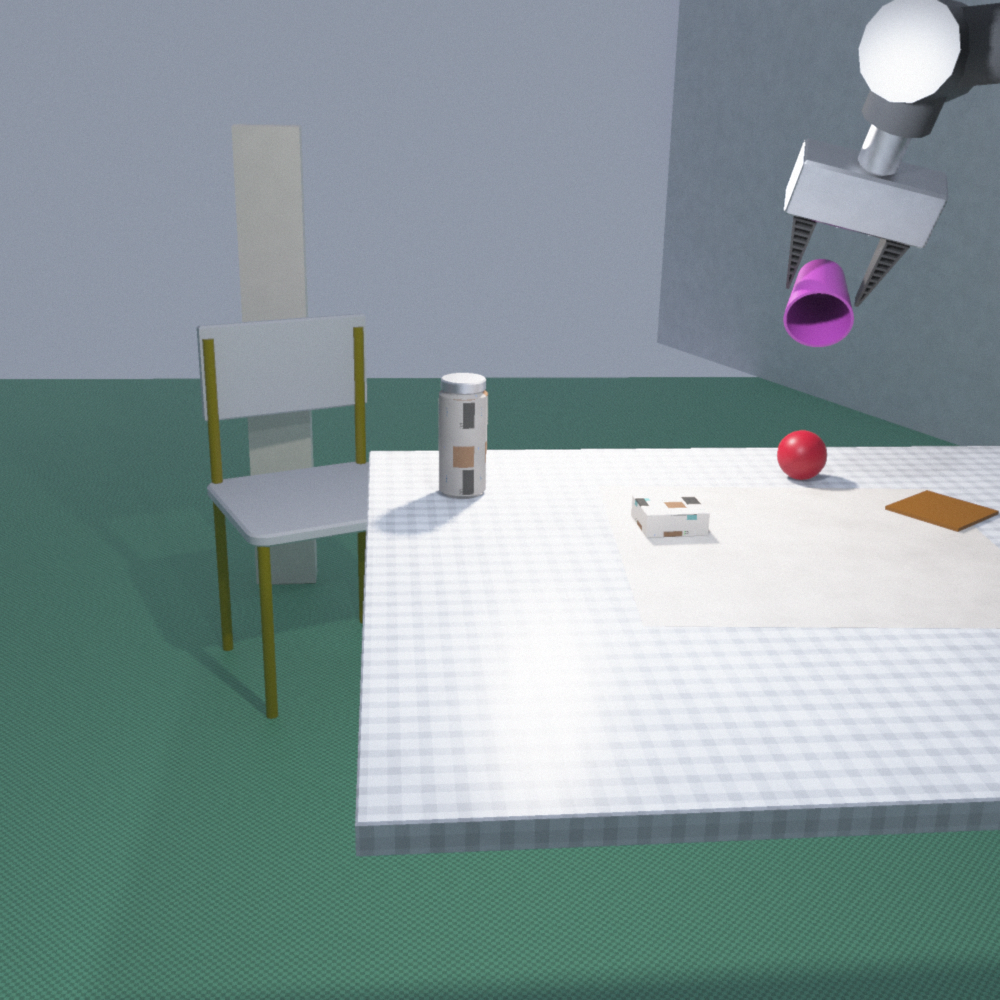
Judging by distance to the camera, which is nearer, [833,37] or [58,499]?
[58,499]

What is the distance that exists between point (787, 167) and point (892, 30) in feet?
15.763

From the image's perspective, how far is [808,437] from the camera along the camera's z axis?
1.561m

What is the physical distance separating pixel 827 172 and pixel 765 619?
1.484 ft

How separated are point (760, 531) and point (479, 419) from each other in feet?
1.213

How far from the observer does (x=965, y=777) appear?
910 millimetres

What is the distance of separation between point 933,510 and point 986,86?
3.749 metres

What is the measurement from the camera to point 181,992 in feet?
6.256

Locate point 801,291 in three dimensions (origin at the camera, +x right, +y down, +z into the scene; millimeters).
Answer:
(327, -226, 1266)

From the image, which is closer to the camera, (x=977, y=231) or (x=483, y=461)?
(x=483, y=461)

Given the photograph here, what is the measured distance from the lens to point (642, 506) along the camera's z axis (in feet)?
4.570

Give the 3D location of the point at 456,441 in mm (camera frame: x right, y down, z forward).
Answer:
(-54, -73, 1460)

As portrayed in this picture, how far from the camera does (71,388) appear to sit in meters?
5.523

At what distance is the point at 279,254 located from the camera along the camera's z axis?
3119 mm

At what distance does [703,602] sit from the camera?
1207 millimetres

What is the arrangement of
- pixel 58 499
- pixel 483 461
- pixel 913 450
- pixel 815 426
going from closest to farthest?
pixel 483 461, pixel 913 450, pixel 58 499, pixel 815 426

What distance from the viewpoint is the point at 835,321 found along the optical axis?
1.307m
